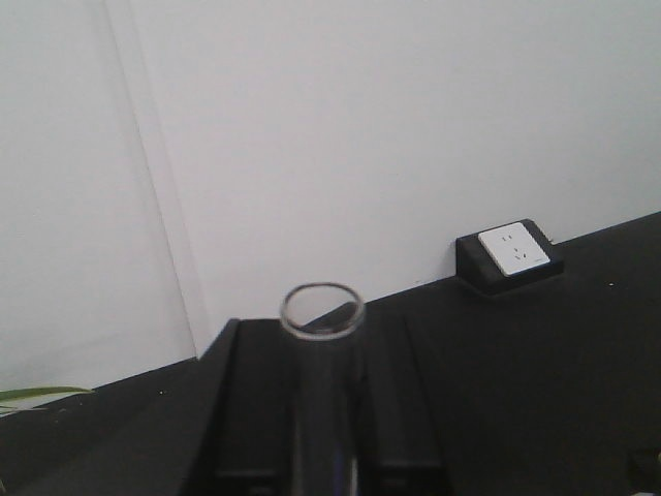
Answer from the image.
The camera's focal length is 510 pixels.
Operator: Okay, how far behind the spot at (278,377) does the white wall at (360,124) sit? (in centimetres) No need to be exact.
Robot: 63
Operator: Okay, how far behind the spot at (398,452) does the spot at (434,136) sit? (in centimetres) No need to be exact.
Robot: 70
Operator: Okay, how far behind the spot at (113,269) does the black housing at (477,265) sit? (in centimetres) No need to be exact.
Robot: 15
